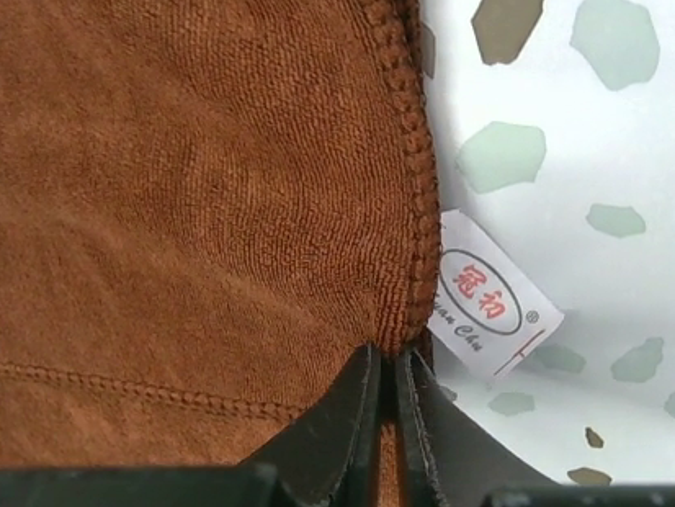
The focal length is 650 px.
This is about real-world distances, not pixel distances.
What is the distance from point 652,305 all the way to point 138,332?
14.3cm

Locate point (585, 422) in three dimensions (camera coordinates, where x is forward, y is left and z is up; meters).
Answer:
(0.148, -0.060, -0.041)

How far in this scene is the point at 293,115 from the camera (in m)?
0.146

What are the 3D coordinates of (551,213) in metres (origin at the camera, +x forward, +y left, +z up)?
(0.133, -0.045, 0.008)

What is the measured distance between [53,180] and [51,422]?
9.7cm

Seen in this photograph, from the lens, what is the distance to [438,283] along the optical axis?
151 millimetres

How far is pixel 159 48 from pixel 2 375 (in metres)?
0.146

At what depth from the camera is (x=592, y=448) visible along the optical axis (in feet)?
0.492

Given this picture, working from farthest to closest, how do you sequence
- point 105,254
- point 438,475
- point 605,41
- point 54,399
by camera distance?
point 54,399, point 105,254, point 605,41, point 438,475

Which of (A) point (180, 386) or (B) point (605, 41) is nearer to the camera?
(B) point (605, 41)

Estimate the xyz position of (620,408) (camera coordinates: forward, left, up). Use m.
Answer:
(0.143, -0.066, -0.036)

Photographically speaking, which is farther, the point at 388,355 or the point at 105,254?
the point at 105,254

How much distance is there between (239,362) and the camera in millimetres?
183

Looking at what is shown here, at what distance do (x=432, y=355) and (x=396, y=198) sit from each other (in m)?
0.042

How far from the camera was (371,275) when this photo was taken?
14.9cm

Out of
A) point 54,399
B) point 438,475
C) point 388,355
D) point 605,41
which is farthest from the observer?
point 54,399

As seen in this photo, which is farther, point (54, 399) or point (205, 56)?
point (54, 399)

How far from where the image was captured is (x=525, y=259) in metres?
0.139

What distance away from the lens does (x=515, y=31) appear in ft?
0.403

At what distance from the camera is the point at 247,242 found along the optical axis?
0.163 meters

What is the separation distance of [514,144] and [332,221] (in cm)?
4.5

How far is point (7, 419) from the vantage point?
0.811 ft

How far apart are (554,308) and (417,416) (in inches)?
2.27
